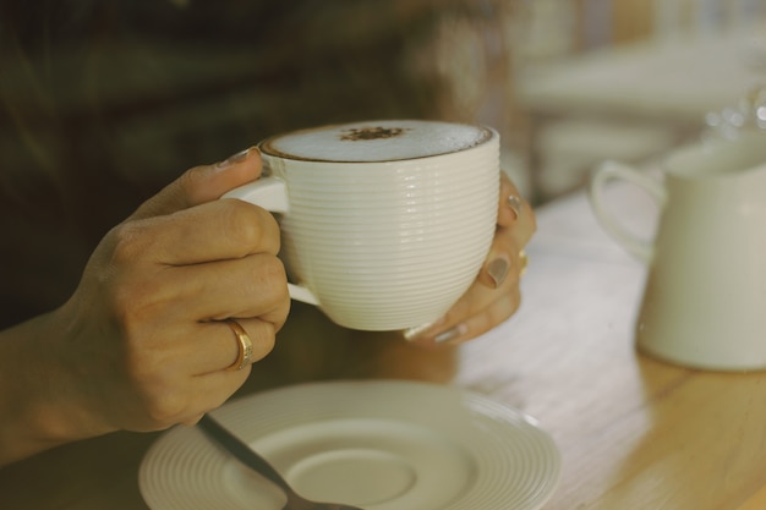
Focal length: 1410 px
I need to know which is nearer the camera, the spot at pixel 266,422 or the white ceramic cup at 382,215. Return JSON.
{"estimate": "white ceramic cup at 382,215"}

Check the photo: how much farther is the spot at pixel 11,196 than the gold ring at 242,346 (centimetres)? Return JSON.
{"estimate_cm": 22.4}

Give me the range from the camera to the spot at pixel 550,379. Give it in centimetres. Return JSON.
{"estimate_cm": 71.6}

How far back from the lens is the spot at pixel 375,410 (centimetres)? Return JSON.
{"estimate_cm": 68.0}

